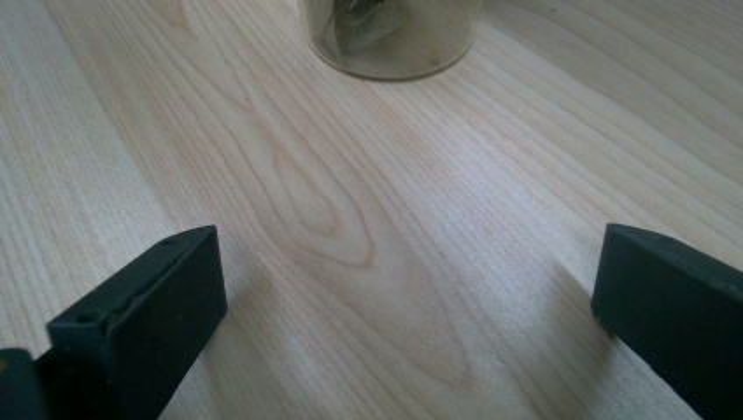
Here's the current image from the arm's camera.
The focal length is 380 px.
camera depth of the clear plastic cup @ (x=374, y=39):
0.119 meters
